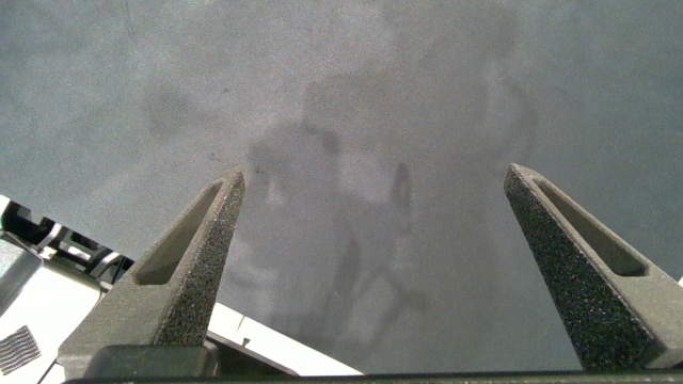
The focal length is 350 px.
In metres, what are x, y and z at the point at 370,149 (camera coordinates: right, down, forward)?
(0.018, -0.032, 0.257)

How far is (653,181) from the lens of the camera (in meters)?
0.289

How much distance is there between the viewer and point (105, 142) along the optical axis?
235 millimetres

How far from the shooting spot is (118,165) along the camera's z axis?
0.783ft

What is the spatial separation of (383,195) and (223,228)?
17.3 centimetres

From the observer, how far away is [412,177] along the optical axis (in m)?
0.265

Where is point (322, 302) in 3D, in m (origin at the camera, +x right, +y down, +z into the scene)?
(-0.019, 0.088, 0.276)

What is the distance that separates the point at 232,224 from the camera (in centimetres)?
11.5

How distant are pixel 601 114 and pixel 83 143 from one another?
0.383 meters

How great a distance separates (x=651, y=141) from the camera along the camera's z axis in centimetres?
28.1

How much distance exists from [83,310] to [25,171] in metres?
0.145

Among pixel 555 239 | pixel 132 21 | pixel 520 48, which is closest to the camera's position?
pixel 555 239

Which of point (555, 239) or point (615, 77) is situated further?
point (615, 77)

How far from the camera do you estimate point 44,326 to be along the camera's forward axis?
0.297m

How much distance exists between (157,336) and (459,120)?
24.4cm

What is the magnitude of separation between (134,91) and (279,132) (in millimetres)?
99

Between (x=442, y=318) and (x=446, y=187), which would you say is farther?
(x=442, y=318)

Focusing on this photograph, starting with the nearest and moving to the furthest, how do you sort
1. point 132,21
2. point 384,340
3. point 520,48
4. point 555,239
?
point 555,239, point 132,21, point 520,48, point 384,340

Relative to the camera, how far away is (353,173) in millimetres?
259

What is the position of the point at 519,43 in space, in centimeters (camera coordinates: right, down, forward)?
(12.8, -11.0, 25.4)

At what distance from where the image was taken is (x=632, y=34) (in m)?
0.262

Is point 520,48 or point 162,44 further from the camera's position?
point 520,48

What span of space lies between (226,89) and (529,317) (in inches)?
12.14
